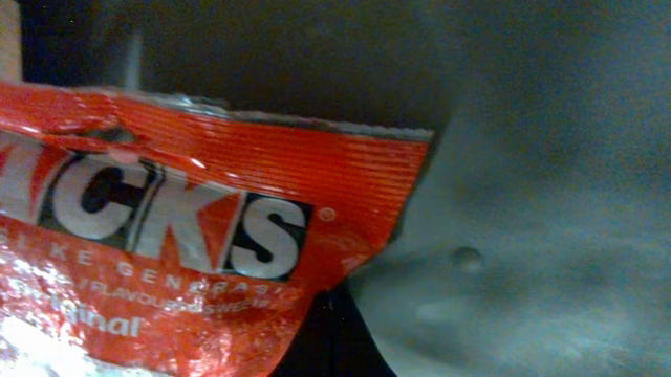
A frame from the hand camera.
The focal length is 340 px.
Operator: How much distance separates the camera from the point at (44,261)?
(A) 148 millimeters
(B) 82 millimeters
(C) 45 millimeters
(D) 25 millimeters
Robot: B
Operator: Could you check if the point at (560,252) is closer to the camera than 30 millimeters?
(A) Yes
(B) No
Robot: B
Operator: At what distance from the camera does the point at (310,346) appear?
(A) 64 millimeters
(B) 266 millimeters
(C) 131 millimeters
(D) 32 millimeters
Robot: A
